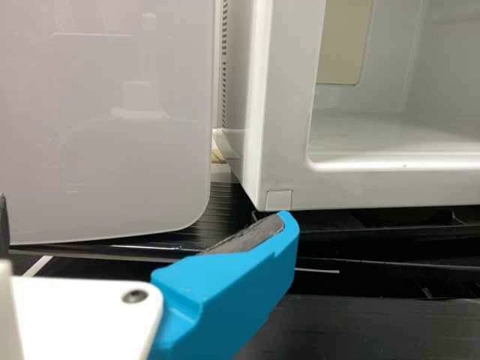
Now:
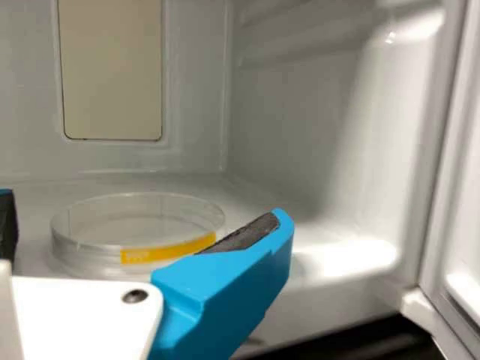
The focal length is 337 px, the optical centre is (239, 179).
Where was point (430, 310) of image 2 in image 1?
out of view
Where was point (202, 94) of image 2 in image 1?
[394, 46]
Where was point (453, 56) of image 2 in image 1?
out of view
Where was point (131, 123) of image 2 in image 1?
[337, 71]
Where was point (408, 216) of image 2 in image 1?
out of view
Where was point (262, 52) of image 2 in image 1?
[462, 11]
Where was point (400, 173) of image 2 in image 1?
out of view
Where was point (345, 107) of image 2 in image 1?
out of view
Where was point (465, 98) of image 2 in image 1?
out of view
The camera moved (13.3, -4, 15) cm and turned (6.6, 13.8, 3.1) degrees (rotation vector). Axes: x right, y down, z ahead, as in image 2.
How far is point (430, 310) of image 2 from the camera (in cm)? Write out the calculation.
In image 1: out of view, so can't triangulate
Depth by eye ~ 18.9 cm
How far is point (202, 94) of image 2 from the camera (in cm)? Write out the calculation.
In image 1: (394, 46)
Lens distortion: small
With the camera's turn undone = (394, 46) rotated by (-6.6, -13.8, -3.1) degrees = (295, 92)
Parallax in x = 295 - 202 = 93 px
Pixels from centre = 295 - 239 = 56 px
Depth = (focal length * move right - pixels from centre * move ahead) / parallax = (337 * 13.3 - 56 * 15) / 93 = (4482.1 - 840) / 93 = 3642.1 / 93 = 39.2 cm
